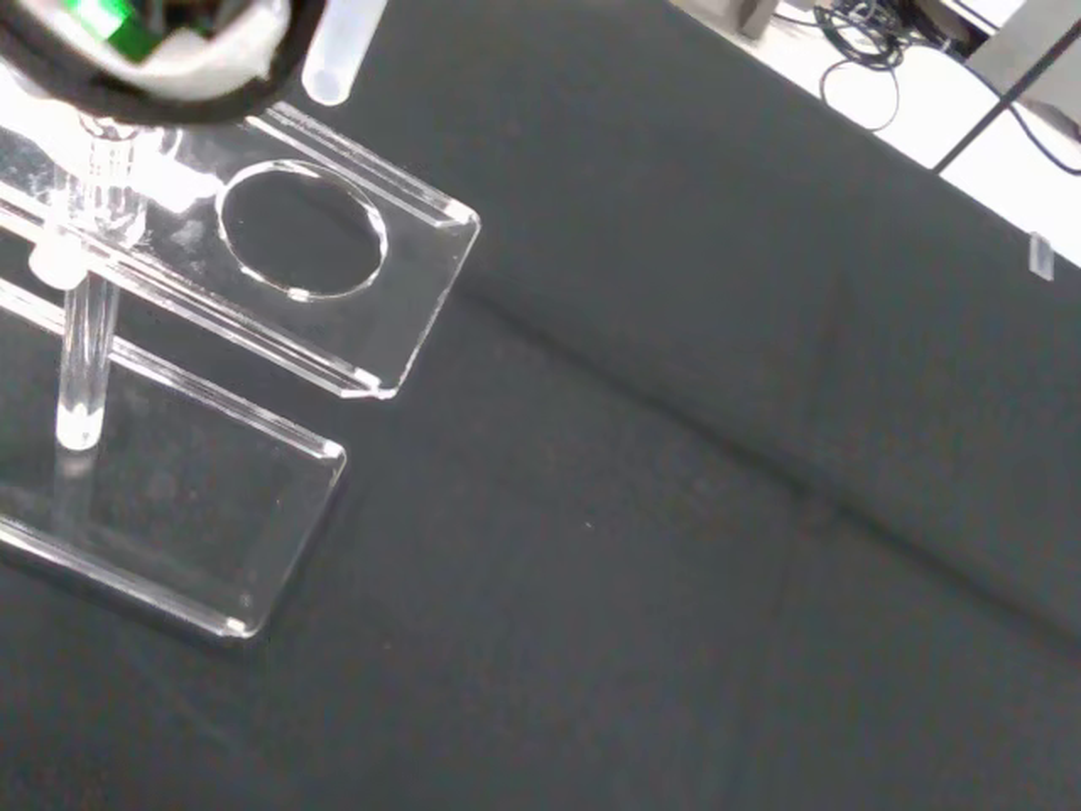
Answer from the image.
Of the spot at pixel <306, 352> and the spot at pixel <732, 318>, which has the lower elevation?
The spot at pixel <732, 318> is lower.
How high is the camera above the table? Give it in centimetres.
The camera is at 41.8 centimetres.
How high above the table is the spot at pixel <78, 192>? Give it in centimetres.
Its height is 18.4 centimetres.
